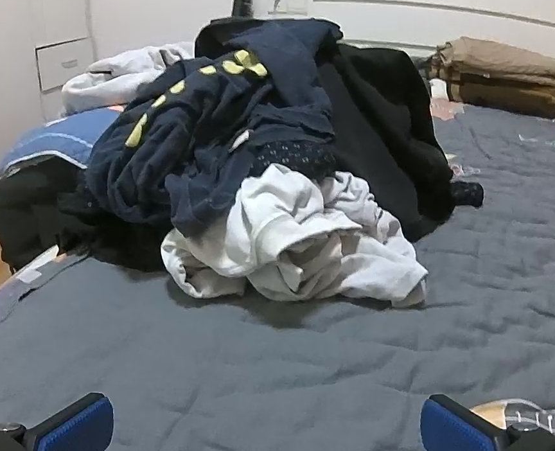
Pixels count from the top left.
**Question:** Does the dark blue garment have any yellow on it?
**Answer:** Yes, it has a line of yellow markings.

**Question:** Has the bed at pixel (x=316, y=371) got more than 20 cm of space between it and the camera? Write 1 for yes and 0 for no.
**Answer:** 1

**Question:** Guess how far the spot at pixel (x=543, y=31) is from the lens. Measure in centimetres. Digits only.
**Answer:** 145.7

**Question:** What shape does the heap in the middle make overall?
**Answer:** A rough, uneven mound

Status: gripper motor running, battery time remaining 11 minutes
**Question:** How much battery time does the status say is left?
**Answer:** 11 minutes

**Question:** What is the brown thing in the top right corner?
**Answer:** A stack of folded fabric

